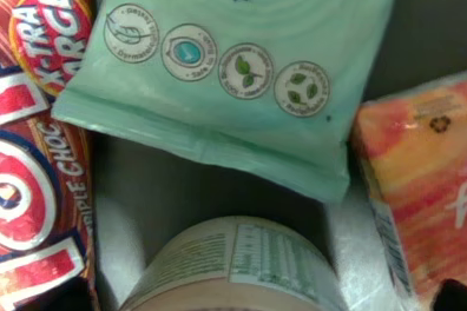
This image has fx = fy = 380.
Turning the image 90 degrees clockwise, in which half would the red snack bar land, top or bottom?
top
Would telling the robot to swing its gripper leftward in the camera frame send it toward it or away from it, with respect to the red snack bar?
toward it
